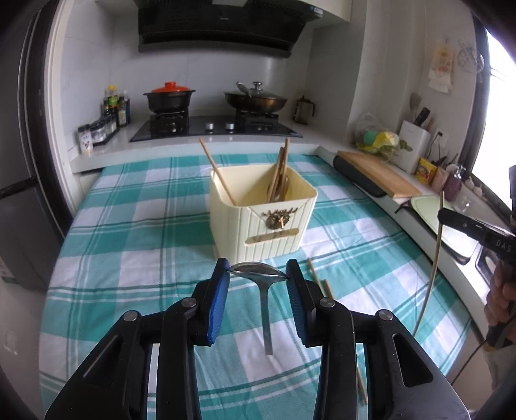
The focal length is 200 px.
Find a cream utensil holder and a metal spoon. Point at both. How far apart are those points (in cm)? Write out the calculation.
Cream utensil holder: pixel (248, 231), depth: about 29.1 cm
Metal spoon: pixel (264, 274), depth: about 12.6 cm
Difference across the image: about 2.3 cm
Depth difference = 29.1 - 12.6 = 16.5 cm
Distance = sqrt(difference across the image^2 + depth difference^2) = sqrt(2.3^2 + 16.5^2) = 16.7 cm
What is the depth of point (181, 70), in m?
0.874
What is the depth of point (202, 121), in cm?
90.1
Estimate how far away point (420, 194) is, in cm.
53.7
